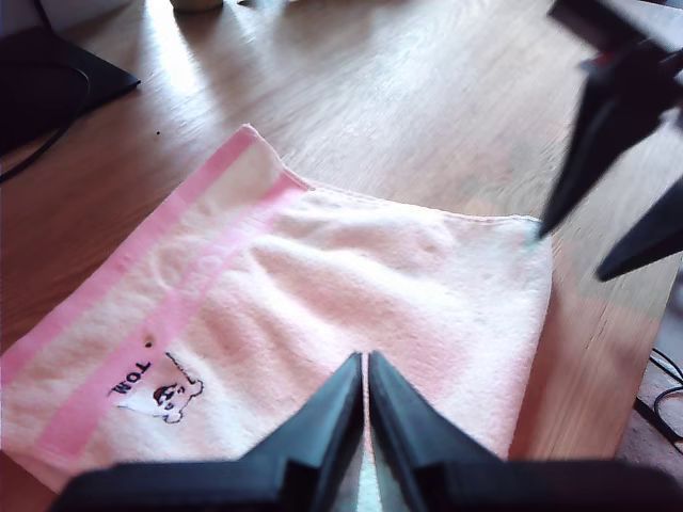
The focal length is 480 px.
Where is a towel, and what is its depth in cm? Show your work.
Position in the image: (261, 274)
Edge pixels: (46, 316), (550, 278)
Span in the image = sqrt((550 - 46)**2 + (316 - 278)**2) = 505 px
True span ~ 27.3 cm
Distance = focal length * true span / span in the image = 480 * 27.3 / 505 = 25.9 cm
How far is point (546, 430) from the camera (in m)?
0.225
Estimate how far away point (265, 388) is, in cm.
23.0
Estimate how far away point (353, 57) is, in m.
0.470
